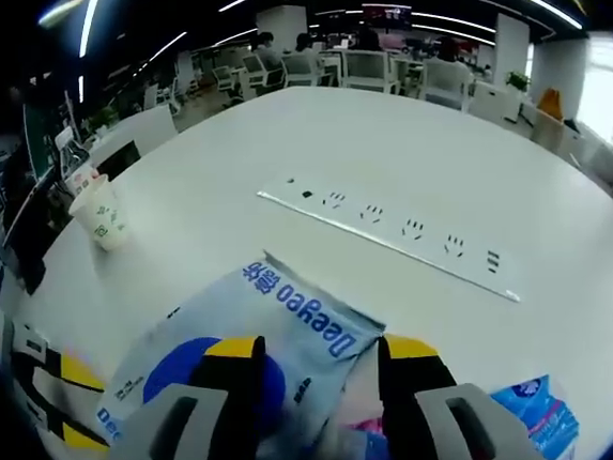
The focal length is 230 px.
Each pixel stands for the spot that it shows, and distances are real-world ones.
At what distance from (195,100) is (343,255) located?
207.66 inches

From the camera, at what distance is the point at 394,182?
0.25 meters

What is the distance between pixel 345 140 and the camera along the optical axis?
13.37 inches

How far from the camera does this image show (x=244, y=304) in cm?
14.2

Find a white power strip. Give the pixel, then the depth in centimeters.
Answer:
(393,227), 19.9 centimeters

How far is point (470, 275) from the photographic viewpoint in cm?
15.1

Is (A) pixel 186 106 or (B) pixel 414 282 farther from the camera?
(A) pixel 186 106

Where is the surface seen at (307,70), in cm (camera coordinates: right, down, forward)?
(-0.6, -202.0, 233.3)

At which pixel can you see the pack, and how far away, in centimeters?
[275, 330], 12.8 centimeters

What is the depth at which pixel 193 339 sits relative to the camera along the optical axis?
0.12 metres

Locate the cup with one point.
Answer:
(104, 214)

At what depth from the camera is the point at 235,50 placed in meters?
3.32

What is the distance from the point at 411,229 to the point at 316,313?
124mm

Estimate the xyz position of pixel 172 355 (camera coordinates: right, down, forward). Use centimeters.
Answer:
(-9.2, 8.4, 11.6)

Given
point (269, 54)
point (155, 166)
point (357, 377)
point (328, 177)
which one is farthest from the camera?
point (269, 54)

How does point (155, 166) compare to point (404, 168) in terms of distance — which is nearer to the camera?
point (404, 168)

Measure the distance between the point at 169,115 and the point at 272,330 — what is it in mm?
2072

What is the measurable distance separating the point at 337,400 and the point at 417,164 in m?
0.29

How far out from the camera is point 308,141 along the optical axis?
0.35m

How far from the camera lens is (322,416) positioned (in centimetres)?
9.4
